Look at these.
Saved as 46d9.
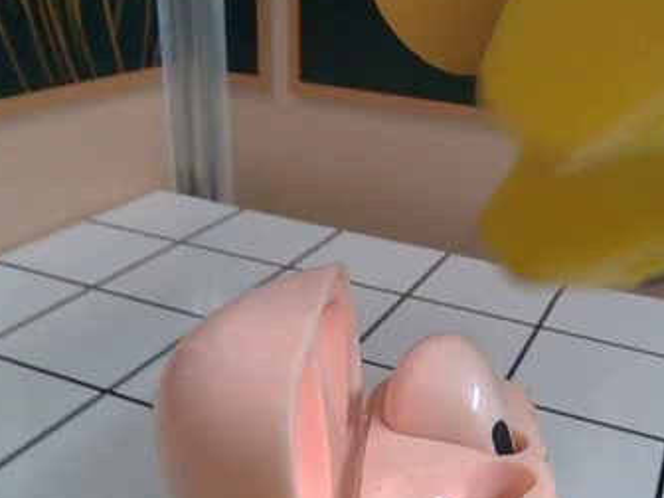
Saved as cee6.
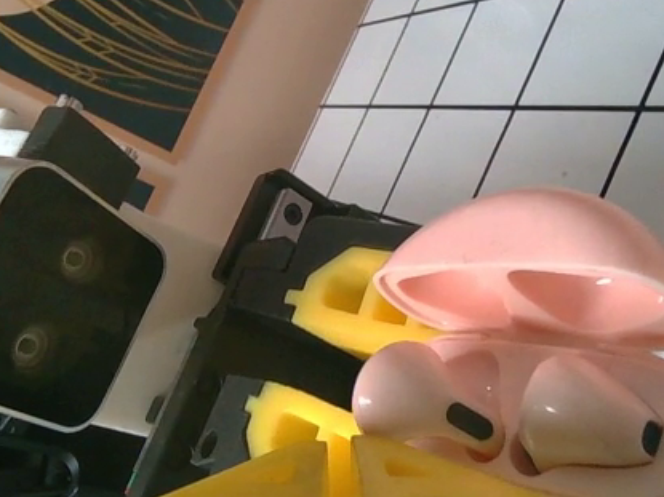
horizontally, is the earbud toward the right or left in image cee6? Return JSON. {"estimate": "right"}
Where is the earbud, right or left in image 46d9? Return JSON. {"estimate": "right"}
